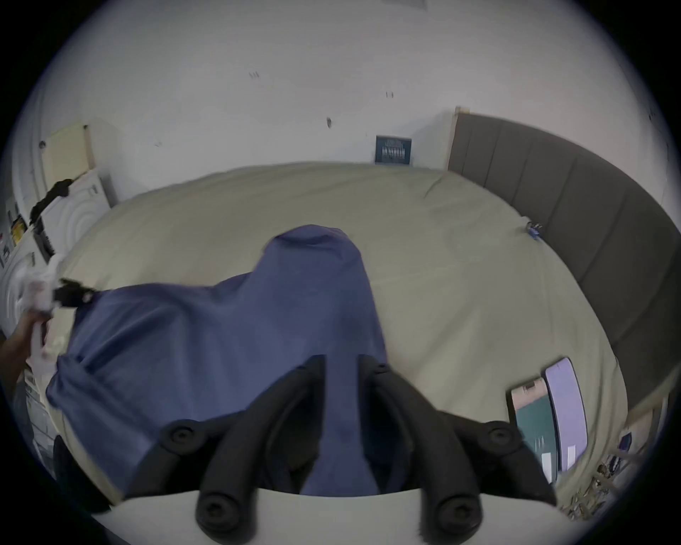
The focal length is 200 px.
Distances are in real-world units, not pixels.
### What's the straight distance from pixel (342, 438) over to pixel (248, 314)?
approx. 16.5 cm

### What's the straight distance from pixel (244, 200) over to pixel (275, 326)?
approx. 40.8 cm

### What's the straight distance from pixel (433, 263) over to pixel (480, 211)?
approx. 27.4 cm

### What is the depth value of pixel (433, 263)?
approx. 29.2 cm

### Is pixel (275, 326) in excess of 10 cm from the lens? True or false?
true

### Camera-to-pixel (454, 275) range?
approx. 27.4 cm

